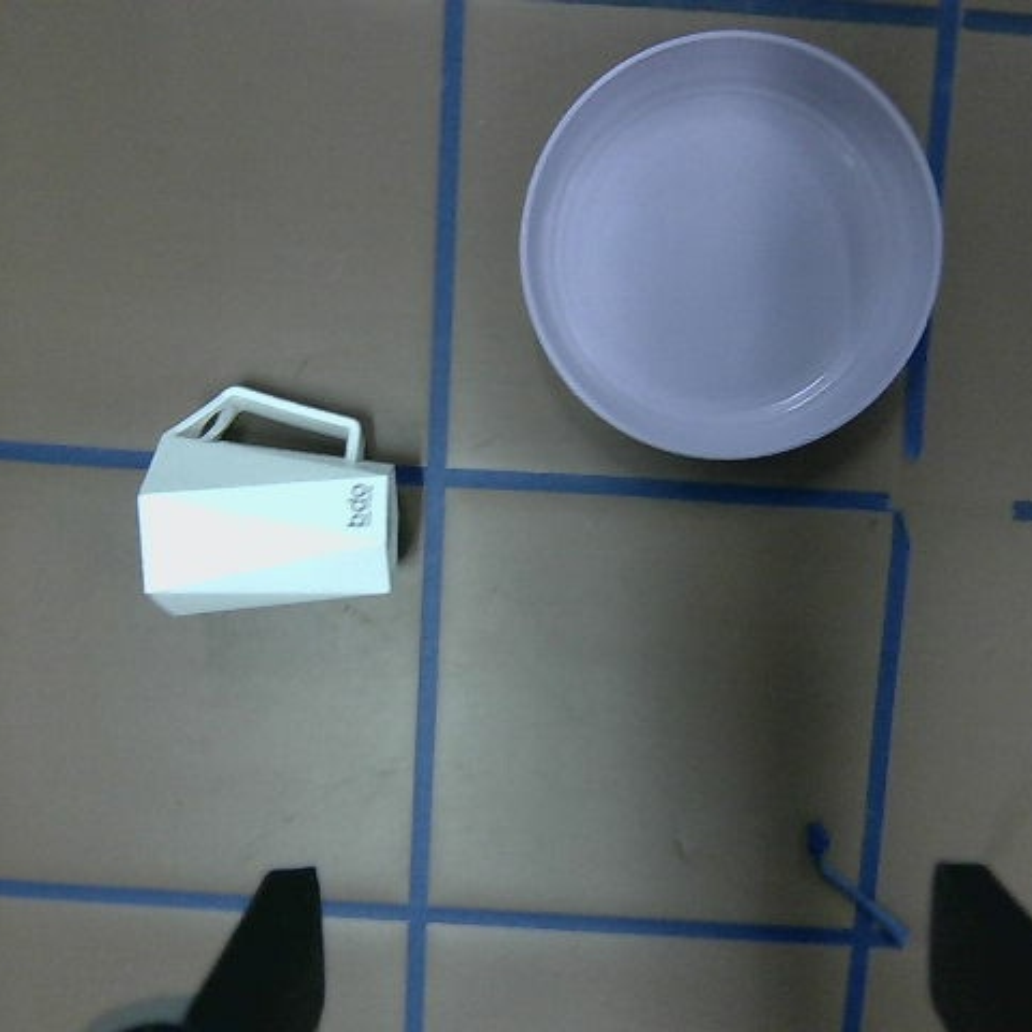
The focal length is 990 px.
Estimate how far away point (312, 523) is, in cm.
44.5
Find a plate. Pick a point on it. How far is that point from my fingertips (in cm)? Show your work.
Where the fingertips would meet: pixel (630, 876), depth: about 16.0 cm
Plate: pixel (732, 224), depth: about 48.8 cm
Forward = object depth - fingertip depth = 48.8 - 16.0 = 32.8 cm
Right of the fingertips: about 7.4 cm
Down from the fingertips: about -20.1 cm
Straight-line distance = sqrt(forward^2 + right^2 + down^2) = sqrt(32.8^2 + 7.4^2 + (-20.1)^2) = 39.2 cm
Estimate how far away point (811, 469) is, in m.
0.508
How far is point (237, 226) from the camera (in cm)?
49.3
